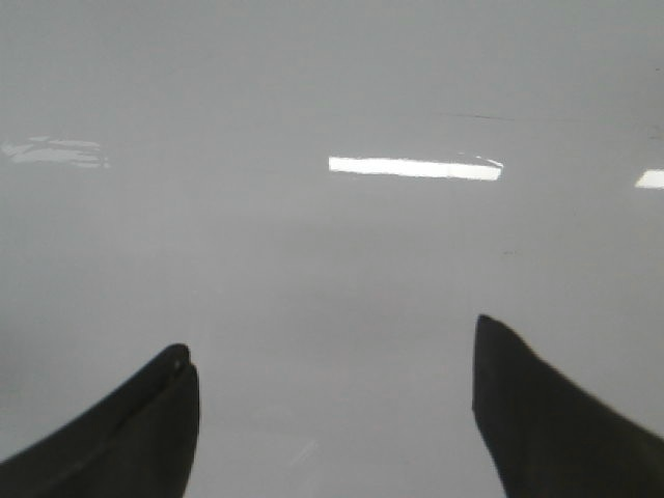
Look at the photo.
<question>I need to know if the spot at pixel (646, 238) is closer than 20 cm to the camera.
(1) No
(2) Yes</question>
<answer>(1)</answer>
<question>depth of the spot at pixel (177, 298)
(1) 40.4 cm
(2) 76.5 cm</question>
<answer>(1)</answer>
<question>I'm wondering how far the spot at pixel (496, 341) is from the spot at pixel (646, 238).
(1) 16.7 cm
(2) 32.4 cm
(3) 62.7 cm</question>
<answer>(2)</answer>
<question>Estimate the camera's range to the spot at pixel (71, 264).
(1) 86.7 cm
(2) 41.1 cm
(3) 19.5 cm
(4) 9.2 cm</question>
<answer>(2)</answer>
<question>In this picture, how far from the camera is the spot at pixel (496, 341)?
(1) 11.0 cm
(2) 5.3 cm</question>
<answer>(1)</answer>
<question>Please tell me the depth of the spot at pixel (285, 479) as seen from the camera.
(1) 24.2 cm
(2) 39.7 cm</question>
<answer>(2)</answer>
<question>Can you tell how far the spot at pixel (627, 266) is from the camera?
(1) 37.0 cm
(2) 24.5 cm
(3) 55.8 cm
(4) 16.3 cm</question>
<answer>(1)</answer>
